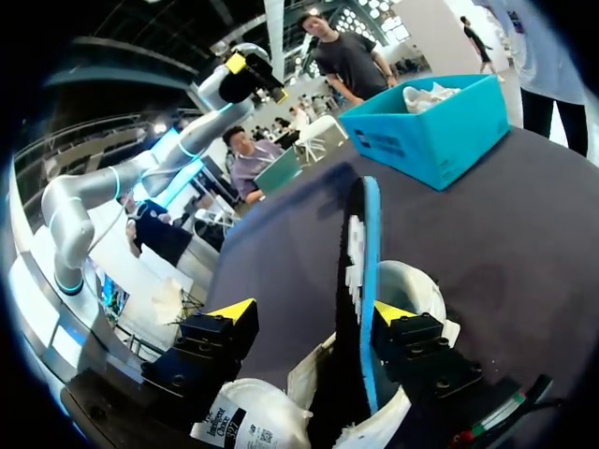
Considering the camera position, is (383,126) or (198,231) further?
(198,231)

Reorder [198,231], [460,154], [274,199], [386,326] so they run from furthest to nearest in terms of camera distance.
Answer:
[198,231]
[274,199]
[460,154]
[386,326]

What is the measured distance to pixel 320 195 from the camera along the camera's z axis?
53.5 cm

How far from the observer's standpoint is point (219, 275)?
22.99 inches

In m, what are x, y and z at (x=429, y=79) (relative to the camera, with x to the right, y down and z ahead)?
(0.332, -0.431, 0.362)

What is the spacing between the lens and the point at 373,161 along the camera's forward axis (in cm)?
49.8

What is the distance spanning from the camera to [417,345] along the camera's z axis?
6.1 centimetres

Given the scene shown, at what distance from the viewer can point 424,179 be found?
1.015ft

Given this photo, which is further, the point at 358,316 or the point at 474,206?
the point at 474,206

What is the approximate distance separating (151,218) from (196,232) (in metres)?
1.941

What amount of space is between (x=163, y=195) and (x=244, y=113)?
1919mm

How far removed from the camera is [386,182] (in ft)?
1.299

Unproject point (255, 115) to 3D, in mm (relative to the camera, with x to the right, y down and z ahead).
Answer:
(-1830, -3700, 5418)

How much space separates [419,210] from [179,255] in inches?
70.38

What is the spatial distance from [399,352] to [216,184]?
5.038 metres

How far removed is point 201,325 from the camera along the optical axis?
0.072 metres

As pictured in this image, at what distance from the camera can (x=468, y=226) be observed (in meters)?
0.207

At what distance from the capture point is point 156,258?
8.133ft

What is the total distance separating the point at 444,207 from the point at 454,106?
0.168 meters

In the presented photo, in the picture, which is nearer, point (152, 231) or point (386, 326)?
point (386, 326)

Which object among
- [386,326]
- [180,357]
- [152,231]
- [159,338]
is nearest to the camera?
[180,357]

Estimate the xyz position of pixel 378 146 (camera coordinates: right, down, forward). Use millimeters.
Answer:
(152, -193, 408)

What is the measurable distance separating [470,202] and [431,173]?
0.268 ft
